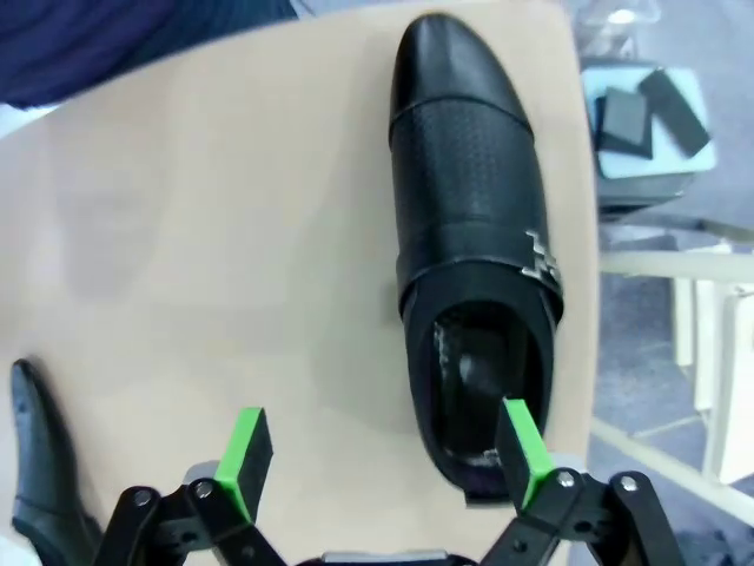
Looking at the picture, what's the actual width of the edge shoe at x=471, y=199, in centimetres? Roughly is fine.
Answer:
7 centimetres
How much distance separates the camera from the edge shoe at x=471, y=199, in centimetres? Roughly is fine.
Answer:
19 centimetres
